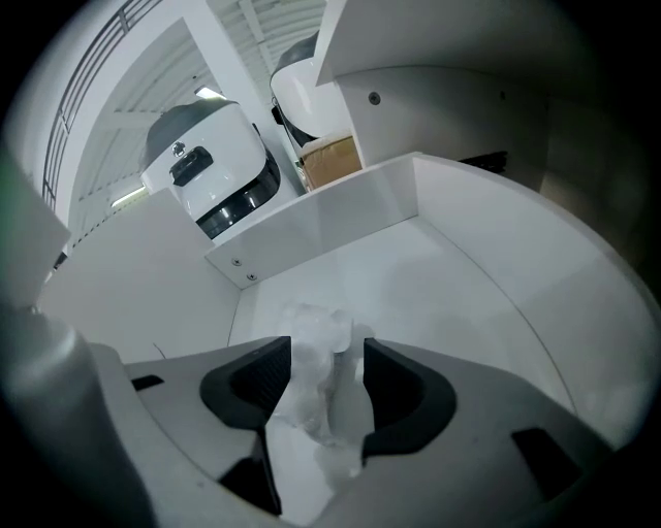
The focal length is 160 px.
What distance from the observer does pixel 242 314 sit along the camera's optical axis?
0.188 m

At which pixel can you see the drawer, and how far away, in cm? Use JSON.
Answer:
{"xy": [311, 232], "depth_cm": 18.1}

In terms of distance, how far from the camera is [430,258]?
0.472ft

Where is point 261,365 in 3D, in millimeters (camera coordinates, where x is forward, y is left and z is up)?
(65, 34, -52)

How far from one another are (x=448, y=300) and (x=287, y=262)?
0.185m

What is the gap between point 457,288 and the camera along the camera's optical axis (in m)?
0.114

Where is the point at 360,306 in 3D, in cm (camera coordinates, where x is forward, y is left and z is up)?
(14.1, -2.9, -4.4)

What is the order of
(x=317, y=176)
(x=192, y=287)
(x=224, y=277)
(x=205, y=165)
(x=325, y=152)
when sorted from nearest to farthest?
(x=192, y=287), (x=224, y=277), (x=325, y=152), (x=317, y=176), (x=205, y=165)

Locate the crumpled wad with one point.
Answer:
(319, 328)

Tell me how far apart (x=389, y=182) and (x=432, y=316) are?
0.142 meters

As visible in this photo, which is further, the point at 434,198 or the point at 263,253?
the point at 263,253

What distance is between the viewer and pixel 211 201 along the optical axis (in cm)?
46.3

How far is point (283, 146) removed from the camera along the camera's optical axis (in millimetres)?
740

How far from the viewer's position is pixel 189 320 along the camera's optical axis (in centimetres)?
12.5

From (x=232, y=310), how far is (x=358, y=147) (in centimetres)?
26.4

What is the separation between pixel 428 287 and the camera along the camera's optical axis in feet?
0.417

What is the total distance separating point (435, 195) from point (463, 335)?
0.136 m

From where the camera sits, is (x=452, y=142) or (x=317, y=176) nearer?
(x=452, y=142)

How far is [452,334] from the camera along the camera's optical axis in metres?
0.095
